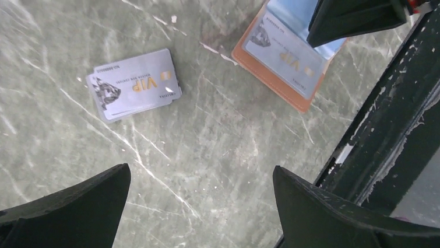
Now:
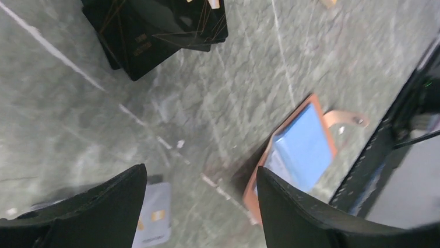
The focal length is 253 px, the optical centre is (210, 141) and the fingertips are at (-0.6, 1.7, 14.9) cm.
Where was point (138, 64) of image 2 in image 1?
out of view
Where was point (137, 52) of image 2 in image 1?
out of view
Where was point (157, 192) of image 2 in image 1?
[160, 57]
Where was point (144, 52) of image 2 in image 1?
out of view
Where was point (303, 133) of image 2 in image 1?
out of view
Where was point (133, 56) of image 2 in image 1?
out of view
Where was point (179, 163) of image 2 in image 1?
[177, 35]
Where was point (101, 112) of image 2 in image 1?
[110, 6]
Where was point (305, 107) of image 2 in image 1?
out of view
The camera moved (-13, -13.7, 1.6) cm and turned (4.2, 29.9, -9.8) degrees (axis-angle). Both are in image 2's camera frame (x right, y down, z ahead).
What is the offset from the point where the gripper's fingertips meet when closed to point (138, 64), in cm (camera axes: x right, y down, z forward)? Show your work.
Same point in image 1: out of view, so can't triangulate
Depth ≈ 17.7 cm
Right of the camera = (x - centre x) · depth / focal length = (138 - 210) · 17.7 / 253 = -5.0 cm
Down from the camera = (y - centre y) · depth / focal length = (64 - 141) · 17.7 / 253 = -5.4 cm
From the fingertips = (right, down, depth) - fingertips = (-5.0, -5.4, 17.7) - (-0.6, 1.7, 14.9) = (-4.4, -7.1, 2.8) cm
Between the fingers? no
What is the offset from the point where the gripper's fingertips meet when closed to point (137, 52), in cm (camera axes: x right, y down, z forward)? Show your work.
Same point in image 1: out of view, so can't triangulate
Depth ≈ 17.5 cm
Right of the camera = (x - centre x) · depth / focal length = (137 - 210) · 17.5 / 253 = -5.0 cm
Down from the camera = (y - centre y) · depth / focal length = (52 - 141) · 17.5 / 253 = -6.2 cm
From the fingertips = (right, down, depth) - fingertips = (-5.0, -6.2, 17.5) - (-0.6, 1.7, 14.9) = (-4.4, -7.9, 2.6) cm
Between the fingers? no
